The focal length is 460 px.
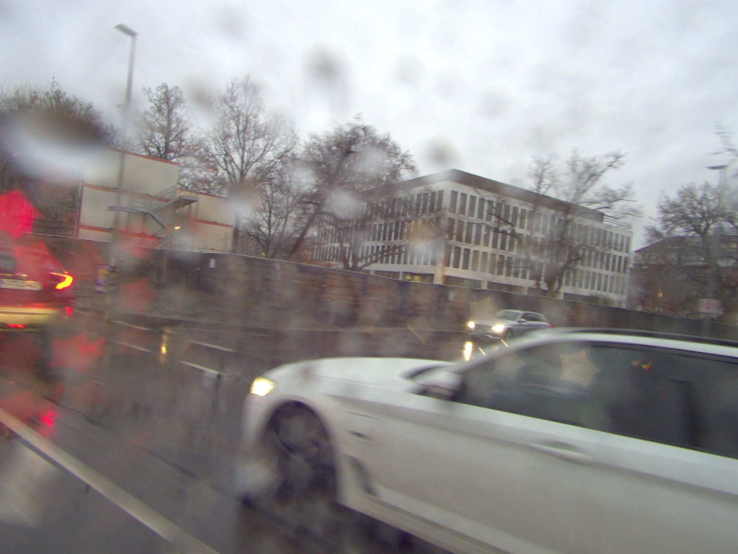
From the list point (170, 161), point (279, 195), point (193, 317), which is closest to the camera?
point (193, 317)

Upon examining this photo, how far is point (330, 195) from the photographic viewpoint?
21.5 meters

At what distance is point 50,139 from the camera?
4235cm

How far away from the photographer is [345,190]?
2106 centimetres

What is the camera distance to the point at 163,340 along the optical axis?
907cm

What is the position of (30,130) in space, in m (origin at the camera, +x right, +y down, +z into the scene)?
(-29.96, -12.41, 39.60)

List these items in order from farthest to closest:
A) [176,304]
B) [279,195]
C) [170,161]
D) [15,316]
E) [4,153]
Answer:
[4,153] → [170,161] → [279,195] → [176,304] → [15,316]

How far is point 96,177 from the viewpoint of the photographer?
31633 mm

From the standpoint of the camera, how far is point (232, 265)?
71.1 ft

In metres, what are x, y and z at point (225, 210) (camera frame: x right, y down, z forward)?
(-15.55, -6.88, 48.95)

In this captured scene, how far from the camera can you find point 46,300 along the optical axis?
641cm

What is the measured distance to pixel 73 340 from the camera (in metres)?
6.33

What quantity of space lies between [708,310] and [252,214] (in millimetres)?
54170

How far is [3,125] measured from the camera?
37593 mm

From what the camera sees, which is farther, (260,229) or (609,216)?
(260,229)

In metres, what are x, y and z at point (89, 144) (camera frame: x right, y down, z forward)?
(-19.44, -8.84, 31.25)

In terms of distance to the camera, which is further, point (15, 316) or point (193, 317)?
point (193, 317)

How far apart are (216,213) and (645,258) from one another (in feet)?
147

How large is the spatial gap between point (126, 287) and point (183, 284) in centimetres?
462

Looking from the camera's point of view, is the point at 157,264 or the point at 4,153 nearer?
the point at 157,264

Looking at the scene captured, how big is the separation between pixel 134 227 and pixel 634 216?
34.6m

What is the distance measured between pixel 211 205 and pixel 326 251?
97.3 feet

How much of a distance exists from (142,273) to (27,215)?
22508 millimetres
